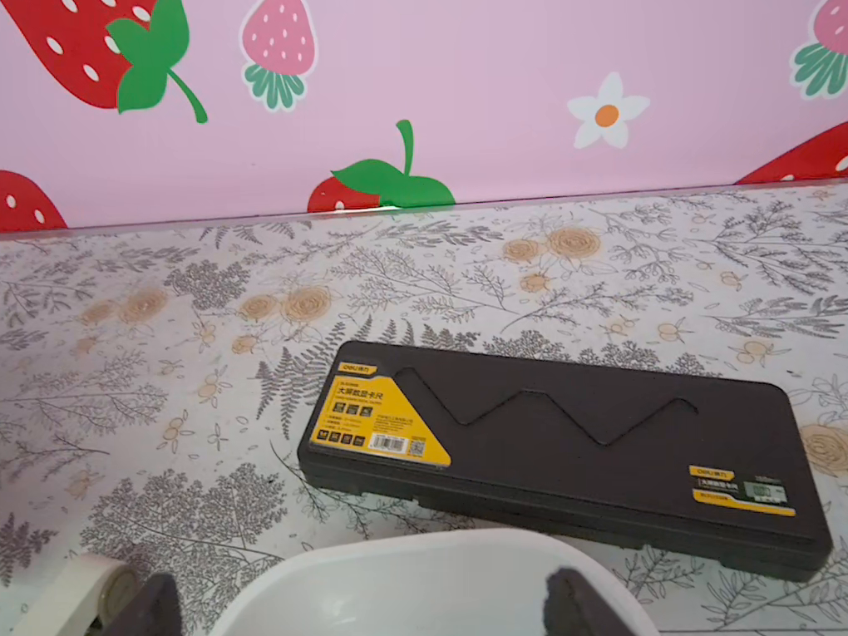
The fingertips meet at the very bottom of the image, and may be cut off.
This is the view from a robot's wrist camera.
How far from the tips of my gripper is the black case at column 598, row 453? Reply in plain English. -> About 220 millimeters from the black case at column 598, row 453.
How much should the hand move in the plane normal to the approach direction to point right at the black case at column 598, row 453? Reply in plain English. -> Go 119 millimeters to the right and 108 millimeters down.
